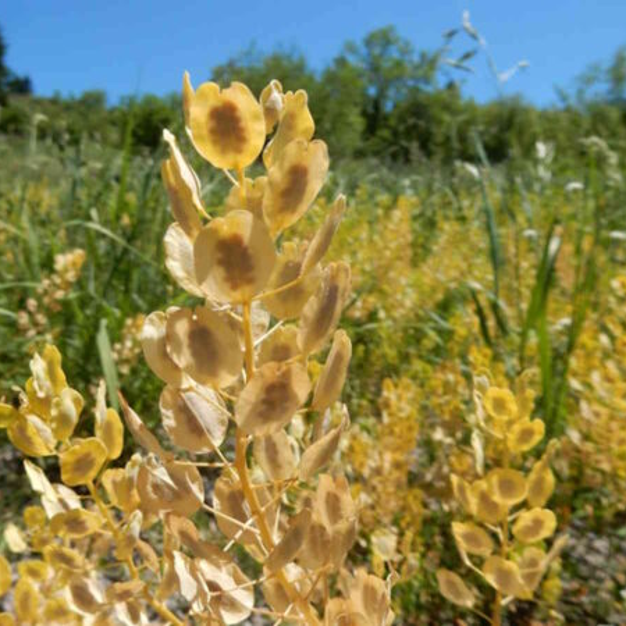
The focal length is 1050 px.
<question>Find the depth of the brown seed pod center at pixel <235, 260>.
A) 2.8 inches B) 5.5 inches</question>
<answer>B</answer>
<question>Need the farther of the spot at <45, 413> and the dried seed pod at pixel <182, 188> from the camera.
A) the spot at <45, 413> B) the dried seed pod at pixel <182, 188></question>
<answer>A</answer>
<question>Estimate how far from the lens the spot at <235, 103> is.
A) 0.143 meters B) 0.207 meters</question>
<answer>A</answer>
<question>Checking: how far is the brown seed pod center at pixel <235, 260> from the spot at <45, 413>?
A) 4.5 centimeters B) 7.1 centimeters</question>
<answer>B</answer>
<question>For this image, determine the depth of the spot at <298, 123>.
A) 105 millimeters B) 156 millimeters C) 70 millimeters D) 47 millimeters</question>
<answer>B</answer>
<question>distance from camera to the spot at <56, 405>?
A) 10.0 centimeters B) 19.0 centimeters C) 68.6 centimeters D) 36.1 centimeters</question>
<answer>B</answer>
